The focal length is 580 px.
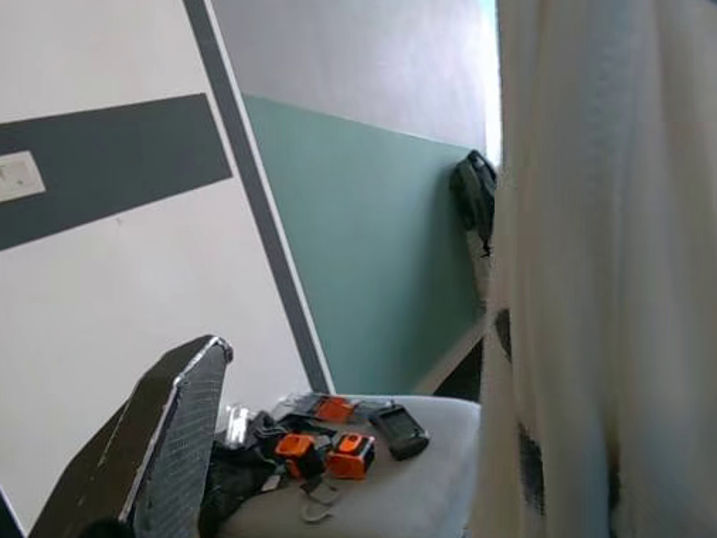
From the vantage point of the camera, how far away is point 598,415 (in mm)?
69

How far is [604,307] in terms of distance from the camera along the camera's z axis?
0.214 feet

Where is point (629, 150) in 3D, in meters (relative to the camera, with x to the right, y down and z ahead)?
(0.032, -0.014, 0.068)

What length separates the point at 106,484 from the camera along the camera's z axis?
71mm

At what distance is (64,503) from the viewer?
7.1cm

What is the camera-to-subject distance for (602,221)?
2.54 inches

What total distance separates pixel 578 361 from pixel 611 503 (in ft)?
0.056

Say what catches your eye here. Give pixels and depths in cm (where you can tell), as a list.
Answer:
- grey stool (373, 506)
- black chair (145, 494): 7.1 cm

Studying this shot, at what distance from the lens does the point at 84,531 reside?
6.6 centimetres

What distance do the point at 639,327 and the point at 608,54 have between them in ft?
0.101

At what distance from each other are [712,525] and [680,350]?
0.019 meters

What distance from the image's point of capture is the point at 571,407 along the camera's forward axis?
69mm

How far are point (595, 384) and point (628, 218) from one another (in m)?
0.020

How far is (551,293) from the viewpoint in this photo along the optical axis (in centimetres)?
7.1

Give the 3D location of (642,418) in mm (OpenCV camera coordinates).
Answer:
(32, 17, 63)
